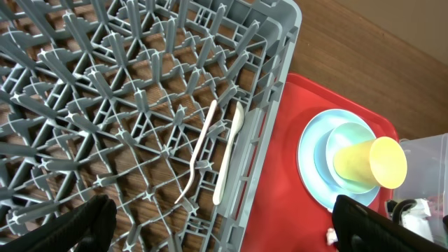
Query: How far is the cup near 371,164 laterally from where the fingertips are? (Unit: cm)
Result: right 21.6 cm
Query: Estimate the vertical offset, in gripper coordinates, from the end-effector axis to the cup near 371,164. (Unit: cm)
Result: down 12.4 cm
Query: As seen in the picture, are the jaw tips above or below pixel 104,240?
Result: above
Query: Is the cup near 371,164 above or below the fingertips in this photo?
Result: above
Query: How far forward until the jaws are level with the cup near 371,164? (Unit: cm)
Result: roughly 20.2 cm
